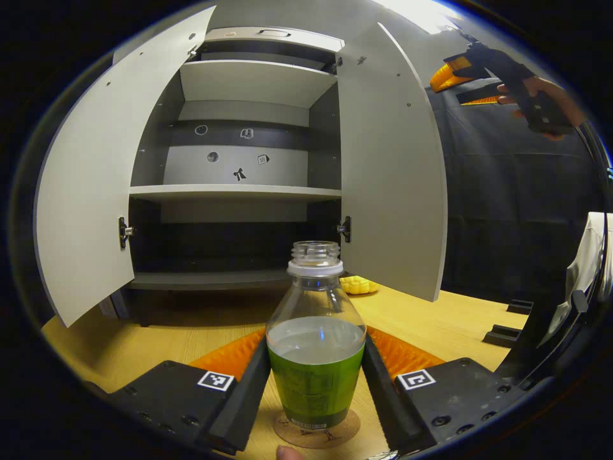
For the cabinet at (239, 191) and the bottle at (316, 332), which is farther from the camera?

the cabinet

